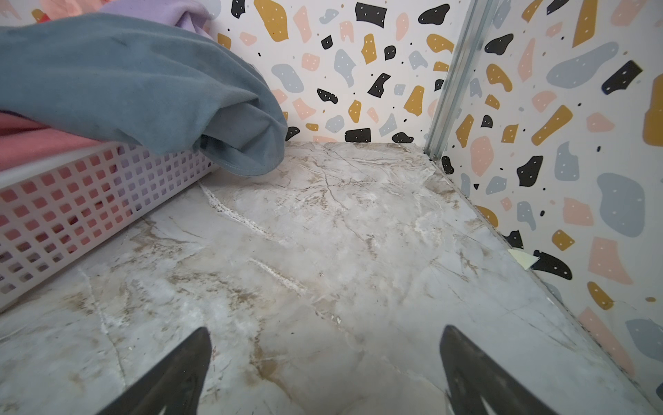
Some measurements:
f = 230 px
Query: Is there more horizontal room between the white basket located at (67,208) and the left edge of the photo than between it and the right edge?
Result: no
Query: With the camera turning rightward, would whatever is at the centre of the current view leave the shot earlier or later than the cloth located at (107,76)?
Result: later
